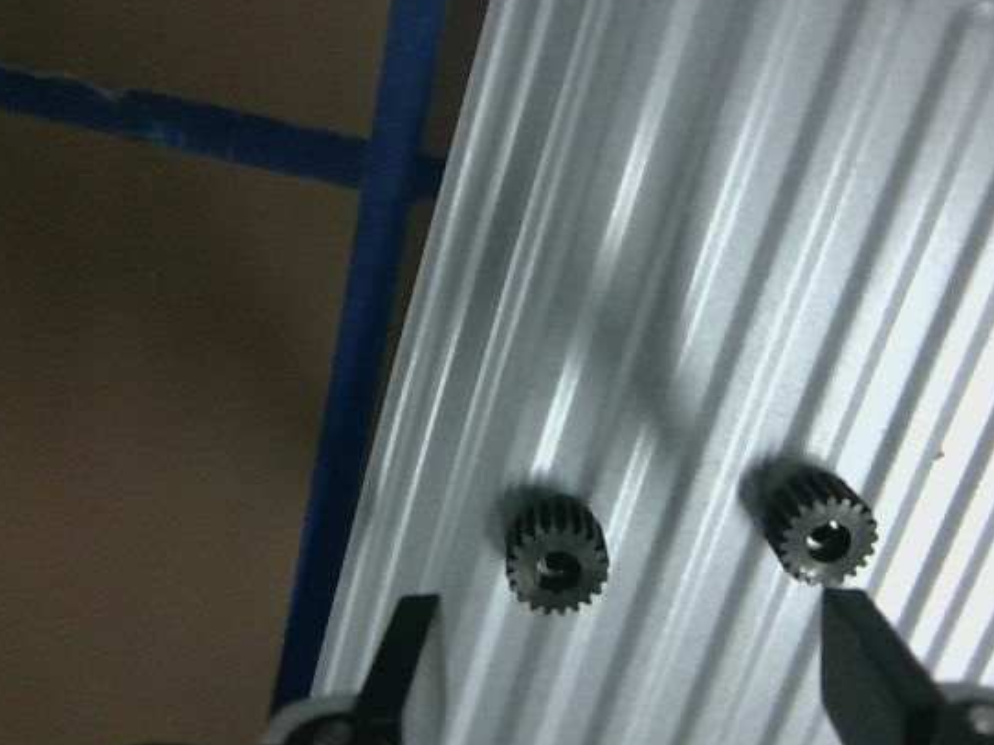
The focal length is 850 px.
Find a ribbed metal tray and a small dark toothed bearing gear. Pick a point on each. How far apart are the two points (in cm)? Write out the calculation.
Ribbed metal tray: at (796, 184), depth ≈ 17.1 cm
Small dark toothed bearing gear: at (556, 551), depth ≈ 17.8 cm
Offset across the image ≈ 9.0 cm
Depth offset = 17.8 - 17.1 = 0.7 cm
Total distance = √(offset across the image² + depth offset²) = √(9.0² + 0.7²) = 9.0 cm
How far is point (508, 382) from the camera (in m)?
0.180
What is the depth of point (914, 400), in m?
0.184
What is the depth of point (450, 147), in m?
0.169
